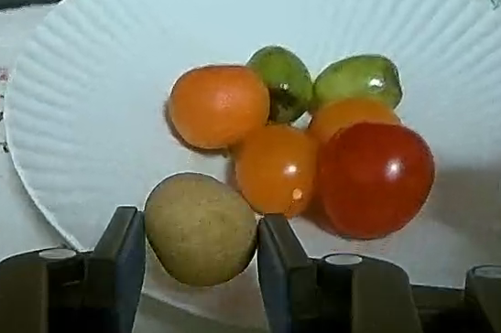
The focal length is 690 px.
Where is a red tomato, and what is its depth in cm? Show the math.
Position in the image: (374, 172)
Edges: (370, 238), (380, 123)
Apparent span = sqrt((380 - 370)^2 + (238 - 123)^2) = 115 px
Real span ≈ 3.7 cm
Distance = focal length * real span / apparent span = 690 * 3.7 / 115 = 22.2 cm
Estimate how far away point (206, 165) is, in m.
0.255
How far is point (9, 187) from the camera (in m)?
0.250
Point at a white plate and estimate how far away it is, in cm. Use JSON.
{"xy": [93, 144], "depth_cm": 23.5}
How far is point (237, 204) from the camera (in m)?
0.152
